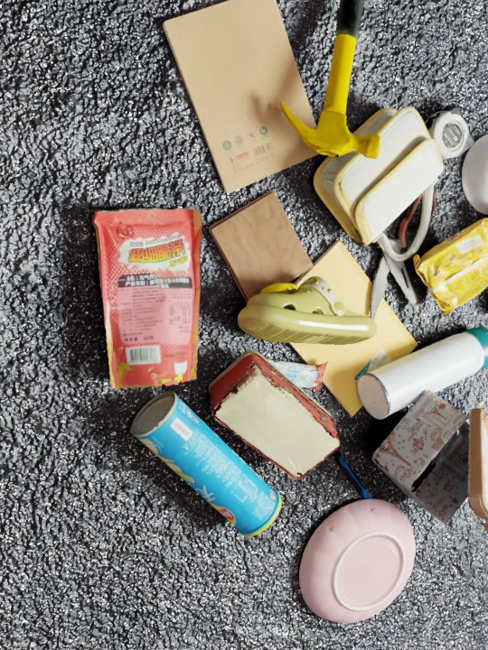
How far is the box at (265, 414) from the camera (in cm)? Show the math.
Edge pixels: (220, 374), (323, 460)
True size ≈ 17.1 cm
Size in pixels = √((323 − 220)² + (460 − 374)²) = 134 px
Focal length ≈ 830 px
Distance = focal length × true size / size in pixels = 830 × 17.1 / 134 = 105.9 cm
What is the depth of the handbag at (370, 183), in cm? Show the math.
Edge pixels: (331, 214), (425, 125)
True size ≈ 16.9 cm
Size in pixels = √((425 − 331)² + (214 − 125)²) = 129 px
Distance = focal length × true size / size in pixels = 830 × 16.9 / 129 = 108.7 cm
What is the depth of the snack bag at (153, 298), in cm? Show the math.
Edge pixels: (146, 209), (150, 386)
True size ≈ 20.6 cm
Size in pixels = √((150 − 146)² + (386 − 209)²) = 177 px
Distance = focal length × true size / size in pixels = 830 × 20.6 / 177 = 96.6 cm
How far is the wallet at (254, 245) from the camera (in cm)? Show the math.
Edge pixels: (249, 203), (290, 281)
True size ≈ 11.2 cm
Size in pixels = √((290 − 249)² + (281 − 203)²) = 88 px
Distance = focal length × true size / size in pixels = 830 × 11.2 / 88 = 105.6 cm
